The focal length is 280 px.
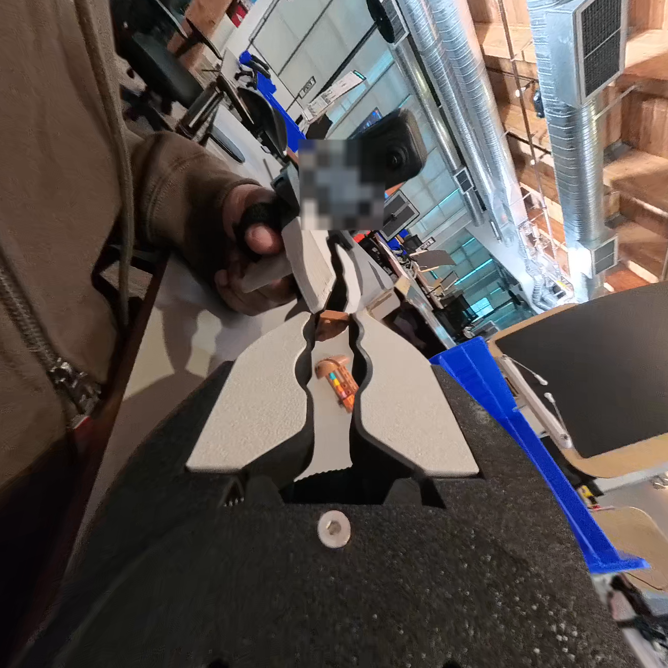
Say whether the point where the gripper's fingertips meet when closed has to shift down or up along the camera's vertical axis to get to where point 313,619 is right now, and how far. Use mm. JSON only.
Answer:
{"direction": "down", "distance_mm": 50}

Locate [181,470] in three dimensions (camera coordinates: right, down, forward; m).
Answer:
(-0.034, 0.030, 0.062)

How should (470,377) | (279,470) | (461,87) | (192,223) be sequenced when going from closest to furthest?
(279,470) < (192,223) < (470,377) < (461,87)

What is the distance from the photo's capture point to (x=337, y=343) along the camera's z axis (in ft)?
1.273

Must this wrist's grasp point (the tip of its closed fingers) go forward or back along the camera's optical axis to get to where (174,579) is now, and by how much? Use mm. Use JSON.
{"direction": "back", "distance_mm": 101}

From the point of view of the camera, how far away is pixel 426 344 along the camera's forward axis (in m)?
0.723

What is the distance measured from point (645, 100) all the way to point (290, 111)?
13.923ft

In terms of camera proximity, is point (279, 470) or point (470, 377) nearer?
point (279, 470)

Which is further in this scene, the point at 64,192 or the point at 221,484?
the point at 64,192

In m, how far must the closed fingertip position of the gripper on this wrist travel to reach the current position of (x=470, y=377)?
0.307

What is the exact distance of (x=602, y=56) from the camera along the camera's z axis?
2053 millimetres

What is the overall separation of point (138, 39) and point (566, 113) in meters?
3.281

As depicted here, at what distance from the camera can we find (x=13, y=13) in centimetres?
8.4

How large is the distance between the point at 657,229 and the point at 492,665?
5.821 m

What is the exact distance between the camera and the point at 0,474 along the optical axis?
3.91 inches

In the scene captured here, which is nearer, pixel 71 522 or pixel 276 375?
pixel 276 375

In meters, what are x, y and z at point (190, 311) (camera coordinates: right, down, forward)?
(-0.110, -0.017, 0.215)

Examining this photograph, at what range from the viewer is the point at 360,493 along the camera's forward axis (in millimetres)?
247

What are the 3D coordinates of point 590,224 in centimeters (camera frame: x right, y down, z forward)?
(313.2, -133.7, 342.6)

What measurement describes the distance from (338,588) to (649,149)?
5.069 m

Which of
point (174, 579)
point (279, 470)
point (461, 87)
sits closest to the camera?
point (174, 579)

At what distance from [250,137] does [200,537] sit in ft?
2.741

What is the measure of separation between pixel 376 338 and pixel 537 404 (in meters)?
0.633

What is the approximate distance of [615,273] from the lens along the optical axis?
191.09 inches

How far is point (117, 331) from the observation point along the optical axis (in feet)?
0.619

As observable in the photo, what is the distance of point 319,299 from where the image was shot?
5.31 inches

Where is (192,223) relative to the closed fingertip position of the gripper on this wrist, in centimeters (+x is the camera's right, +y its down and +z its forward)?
(-11.8, -8.4, 9.0)
